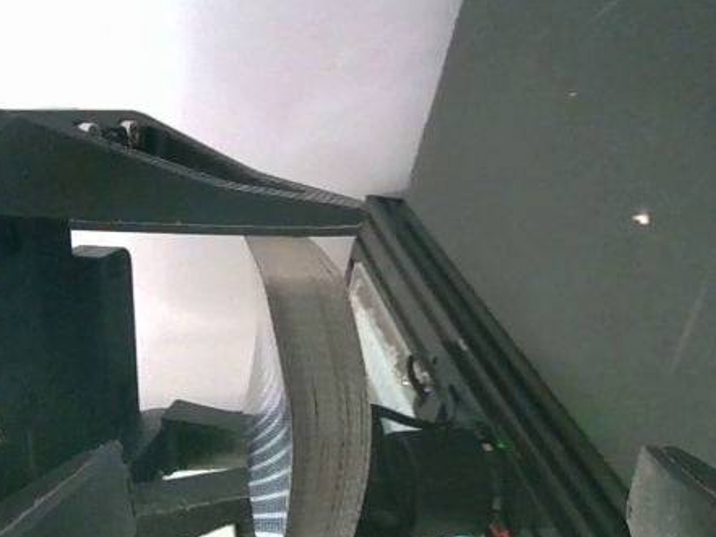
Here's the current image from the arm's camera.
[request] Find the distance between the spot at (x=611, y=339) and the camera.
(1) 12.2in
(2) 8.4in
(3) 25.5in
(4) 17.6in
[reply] (1) 12.2in
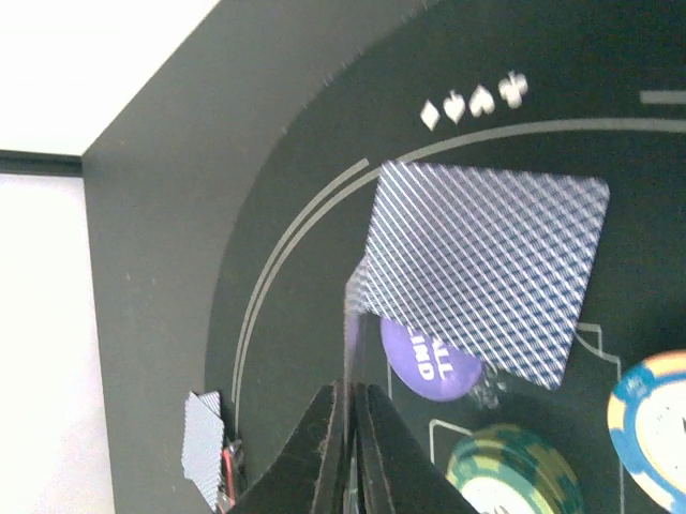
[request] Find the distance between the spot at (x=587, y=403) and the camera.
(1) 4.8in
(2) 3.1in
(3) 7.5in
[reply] (1) 4.8in
